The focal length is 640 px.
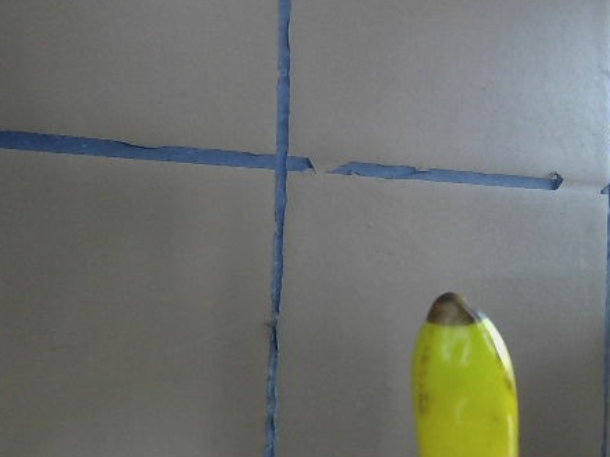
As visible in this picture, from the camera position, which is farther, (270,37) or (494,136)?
(494,136)

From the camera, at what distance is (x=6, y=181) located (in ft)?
1.08

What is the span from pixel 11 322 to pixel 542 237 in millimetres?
457

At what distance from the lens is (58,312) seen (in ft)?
1.14

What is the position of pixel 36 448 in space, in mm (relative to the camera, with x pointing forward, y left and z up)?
(343, 148, -121)

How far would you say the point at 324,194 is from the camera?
0.45 meters

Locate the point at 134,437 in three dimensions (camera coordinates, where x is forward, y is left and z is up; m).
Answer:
(0.376, 0.102, -0.125)

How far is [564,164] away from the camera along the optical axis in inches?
24.09

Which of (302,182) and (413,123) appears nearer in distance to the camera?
(302,182)

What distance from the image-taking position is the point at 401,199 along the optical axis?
49.6 centimetres

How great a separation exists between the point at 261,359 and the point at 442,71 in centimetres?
27.0

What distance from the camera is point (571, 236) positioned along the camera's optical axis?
621 millimetres

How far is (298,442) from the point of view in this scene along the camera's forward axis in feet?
1.46

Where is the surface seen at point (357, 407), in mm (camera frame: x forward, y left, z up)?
(476, -38, -131)

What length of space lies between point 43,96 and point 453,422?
10.50 inches

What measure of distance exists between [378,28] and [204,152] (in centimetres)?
17.5

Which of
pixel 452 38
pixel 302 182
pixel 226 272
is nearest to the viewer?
pixel 226 272

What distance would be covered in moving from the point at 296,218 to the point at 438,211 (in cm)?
13.7

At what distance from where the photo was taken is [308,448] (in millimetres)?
450

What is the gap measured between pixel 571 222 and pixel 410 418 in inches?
9.97

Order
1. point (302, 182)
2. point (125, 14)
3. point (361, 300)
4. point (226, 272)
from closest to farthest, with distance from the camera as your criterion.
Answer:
1. point (125, 14)
2. point (226, 272)
3. point (302, 182)
4. point (361, 300)

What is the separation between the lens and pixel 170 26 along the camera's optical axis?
0.38 meters

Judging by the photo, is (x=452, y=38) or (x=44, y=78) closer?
(x=44, y=78)
